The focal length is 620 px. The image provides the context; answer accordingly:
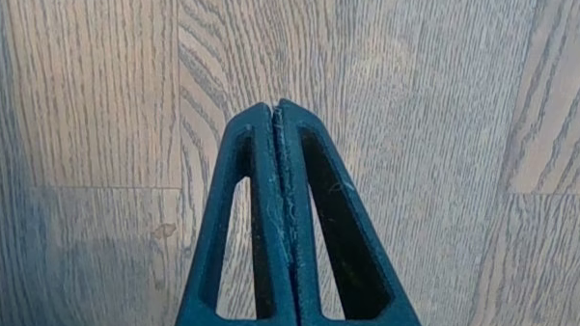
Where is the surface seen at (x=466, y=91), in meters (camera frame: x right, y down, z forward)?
(0.127, -0.053, 0.469)

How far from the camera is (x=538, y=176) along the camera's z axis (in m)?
0.502

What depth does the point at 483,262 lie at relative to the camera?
53.3cm

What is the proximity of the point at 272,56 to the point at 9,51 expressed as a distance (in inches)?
7.60

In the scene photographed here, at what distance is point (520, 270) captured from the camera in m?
0.537

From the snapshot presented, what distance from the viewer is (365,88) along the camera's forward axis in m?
0.464

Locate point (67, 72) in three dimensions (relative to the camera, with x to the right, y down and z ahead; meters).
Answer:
(-0.166, -0.067, 0.445)

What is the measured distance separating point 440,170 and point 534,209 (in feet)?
0.279

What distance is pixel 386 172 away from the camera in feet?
1.617

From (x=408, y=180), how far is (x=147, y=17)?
0.769 ft

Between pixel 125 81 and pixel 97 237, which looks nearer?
pixel 125 81

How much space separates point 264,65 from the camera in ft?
1.482

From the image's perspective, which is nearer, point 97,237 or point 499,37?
point 499,37

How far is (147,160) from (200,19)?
11.9 centimetres

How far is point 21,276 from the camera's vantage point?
0.518 meters

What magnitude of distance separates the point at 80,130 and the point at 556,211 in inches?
14.92

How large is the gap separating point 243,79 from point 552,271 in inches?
11.94

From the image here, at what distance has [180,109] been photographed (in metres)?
0.462

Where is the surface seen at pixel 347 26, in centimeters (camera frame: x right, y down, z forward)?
(3.9, -9.6, 44.4)

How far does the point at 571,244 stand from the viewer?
1.739ft
